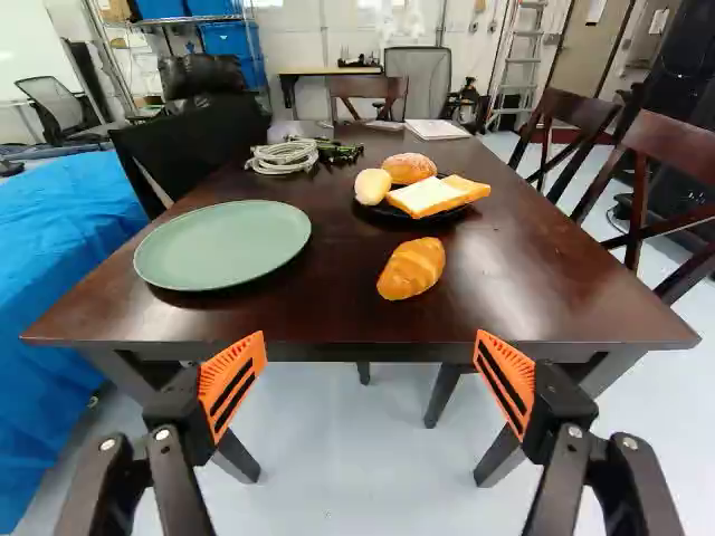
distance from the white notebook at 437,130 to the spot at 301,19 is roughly 137.7 inches
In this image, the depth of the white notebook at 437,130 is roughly 39.7 inches.
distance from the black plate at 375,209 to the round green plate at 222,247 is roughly 10.8 inches
